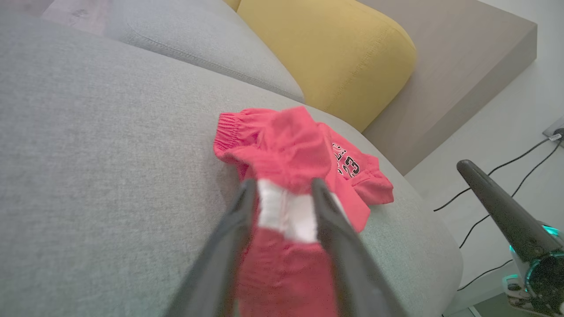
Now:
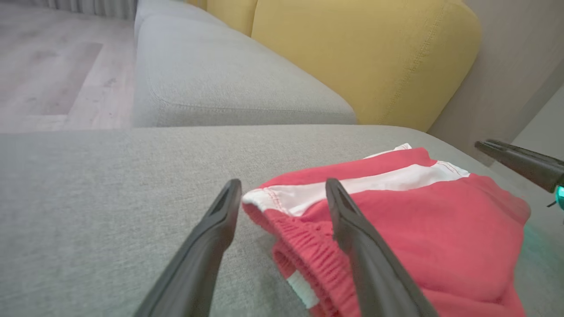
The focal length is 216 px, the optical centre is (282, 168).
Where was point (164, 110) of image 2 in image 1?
[133, 39]
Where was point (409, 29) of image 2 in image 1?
[359, 40]
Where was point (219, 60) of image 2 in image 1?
[195, 16]
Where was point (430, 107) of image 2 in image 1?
[366, 111]
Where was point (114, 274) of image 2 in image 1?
[83, 87]
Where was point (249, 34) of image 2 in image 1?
[235, 8]
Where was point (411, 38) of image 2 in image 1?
[359, 47]
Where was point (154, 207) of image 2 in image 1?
[115, 72]
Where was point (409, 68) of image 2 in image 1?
[352, 71]
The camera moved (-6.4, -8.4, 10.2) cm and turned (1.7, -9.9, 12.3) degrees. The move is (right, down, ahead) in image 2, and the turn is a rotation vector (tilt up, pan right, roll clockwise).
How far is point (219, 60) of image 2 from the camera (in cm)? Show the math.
In image 1: (195, 16)
Lens distortion: small
With the camera's turn undone = (195, 16) rotated by (-1.7, 9.9, -12.3) degrees = (210, 51)
Disparity in x = 210 − 219 = -9 px, too small to triangulate
Depth by eye ≈ 55.6 cm
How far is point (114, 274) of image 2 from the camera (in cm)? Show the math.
In image 1: (83, 87)
Lens distortion: too large to triangulate
Depth by eye ≈ 10.7 cm
